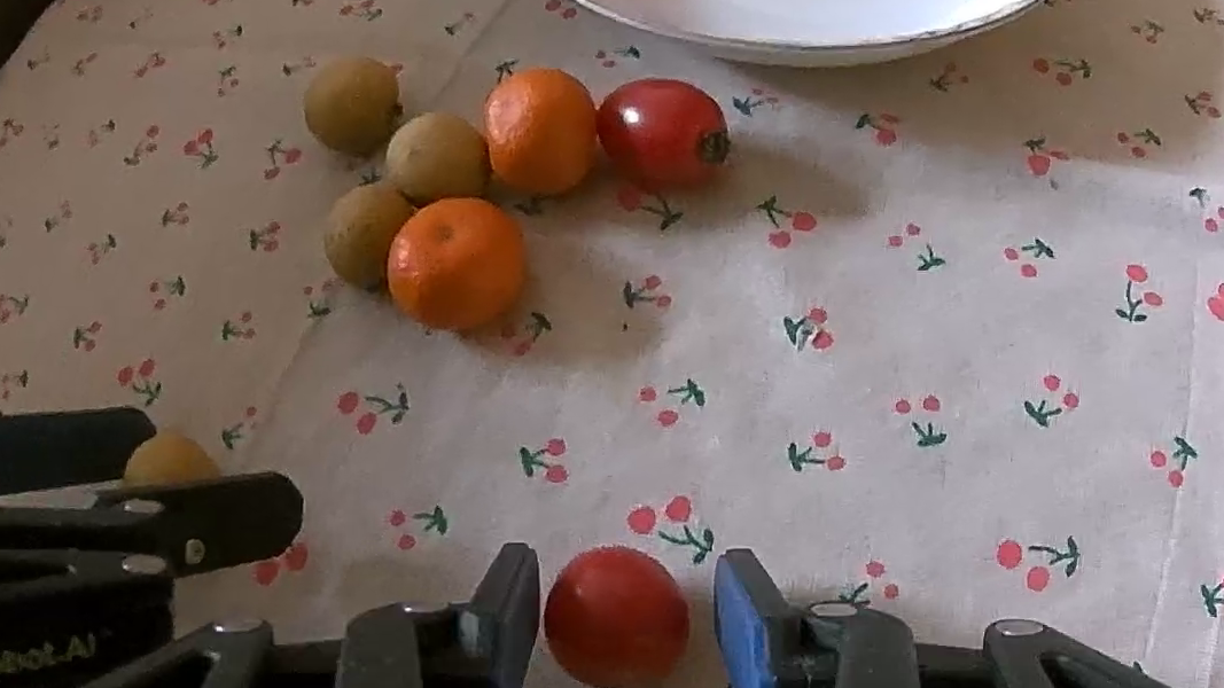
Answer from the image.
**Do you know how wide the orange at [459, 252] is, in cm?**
3 cm.

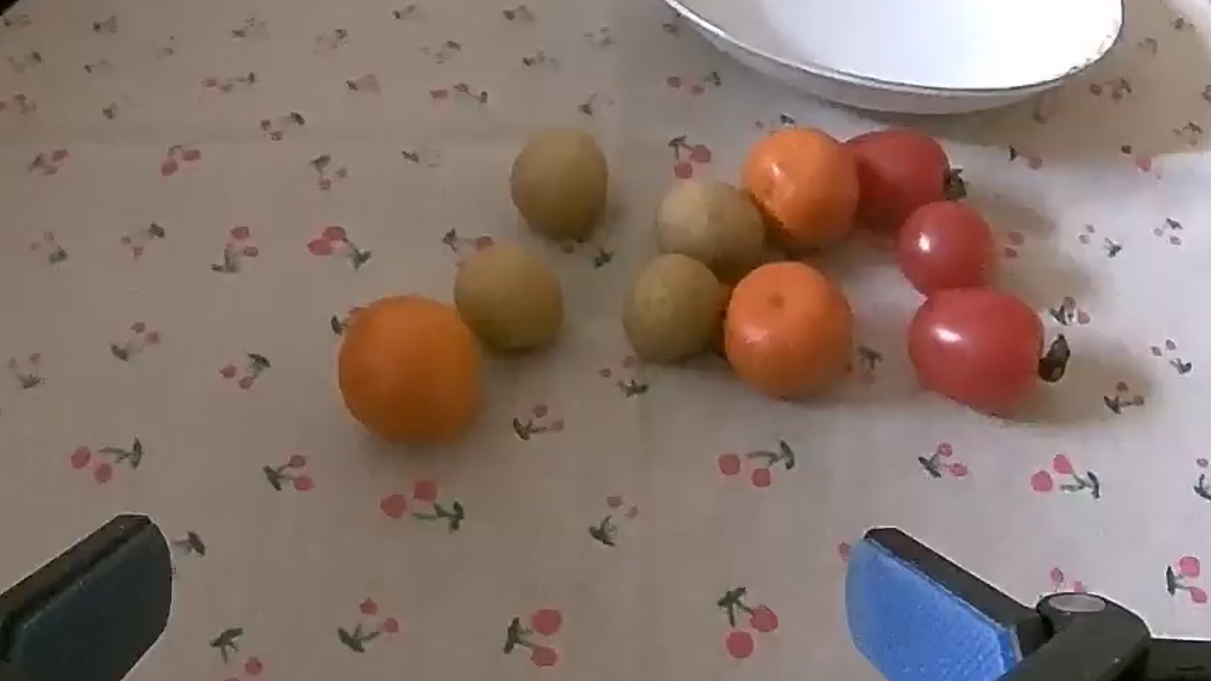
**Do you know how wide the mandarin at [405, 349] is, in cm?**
3 cm.

